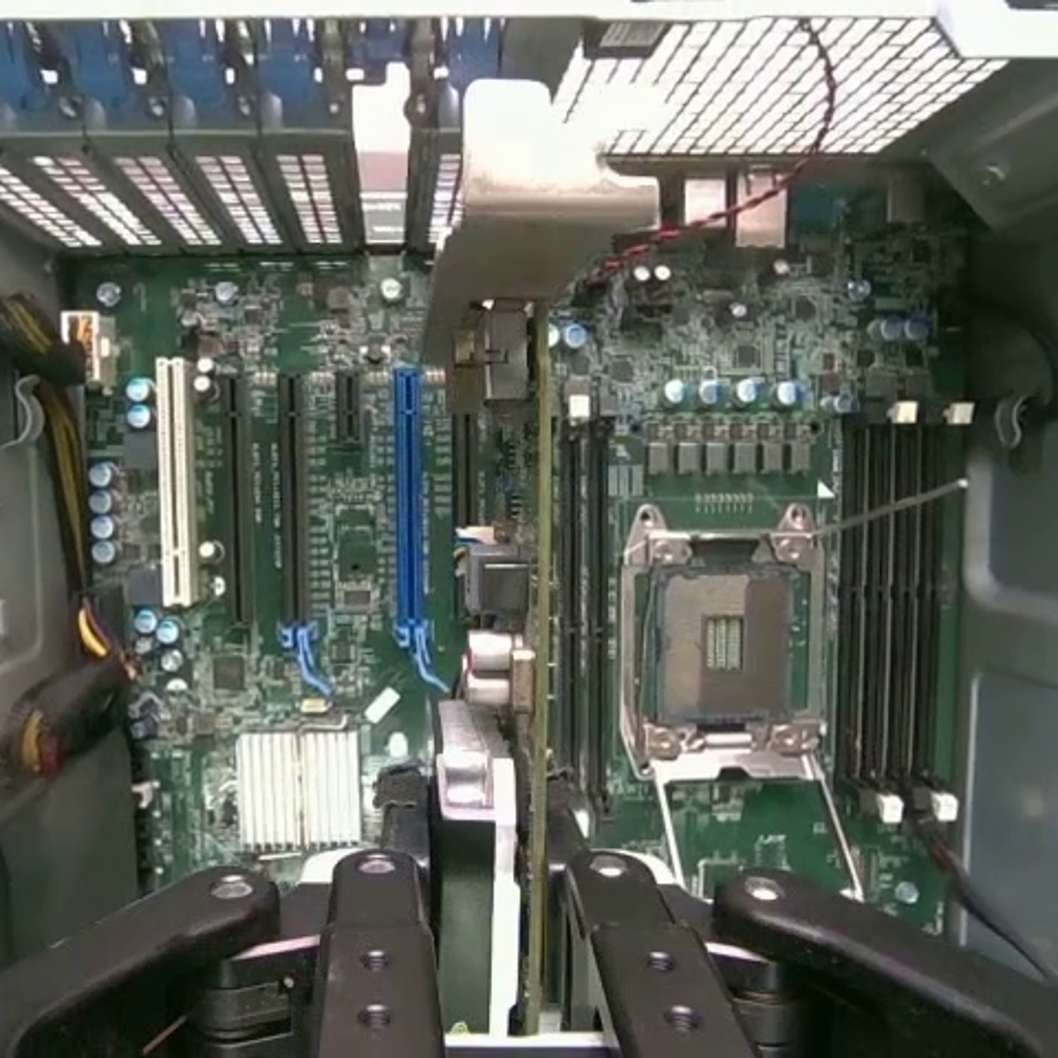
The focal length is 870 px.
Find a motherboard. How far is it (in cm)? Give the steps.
Pixel: (305, 519)
Edges: (95, 542), (957, 560)
Size in the image = sqrt((957 - 95)^2 + (560 - 542)^2) = 862 px
Actual size: about 31.7 cm
Depth = focal length * actual size / size in the image = 870 * 31.7 / 862 = 32.0 cm
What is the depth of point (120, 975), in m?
0.083
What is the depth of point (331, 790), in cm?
31.7
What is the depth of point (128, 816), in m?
0.293
